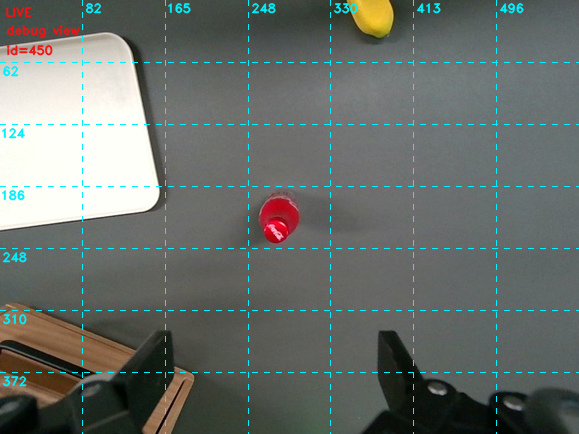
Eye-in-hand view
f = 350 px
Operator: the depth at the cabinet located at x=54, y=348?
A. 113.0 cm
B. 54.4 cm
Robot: B.
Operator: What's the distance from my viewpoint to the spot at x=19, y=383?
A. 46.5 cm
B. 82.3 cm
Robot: A.
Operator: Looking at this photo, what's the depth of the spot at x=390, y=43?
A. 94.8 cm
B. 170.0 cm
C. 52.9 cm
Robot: C.
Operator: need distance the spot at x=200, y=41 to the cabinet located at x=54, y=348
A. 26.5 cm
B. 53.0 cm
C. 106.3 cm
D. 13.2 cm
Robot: B.
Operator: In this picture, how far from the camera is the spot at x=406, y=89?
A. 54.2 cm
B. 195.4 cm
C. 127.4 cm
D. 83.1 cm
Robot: A.
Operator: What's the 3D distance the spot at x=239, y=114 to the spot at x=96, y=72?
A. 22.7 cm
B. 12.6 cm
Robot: A.
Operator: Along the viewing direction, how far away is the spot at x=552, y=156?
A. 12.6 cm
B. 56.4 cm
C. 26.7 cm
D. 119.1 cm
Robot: B.
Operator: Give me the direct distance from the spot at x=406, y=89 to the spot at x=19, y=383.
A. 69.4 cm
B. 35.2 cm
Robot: A.
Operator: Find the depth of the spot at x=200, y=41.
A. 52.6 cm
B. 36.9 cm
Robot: A.
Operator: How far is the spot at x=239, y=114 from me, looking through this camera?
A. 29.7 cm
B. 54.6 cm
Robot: B.
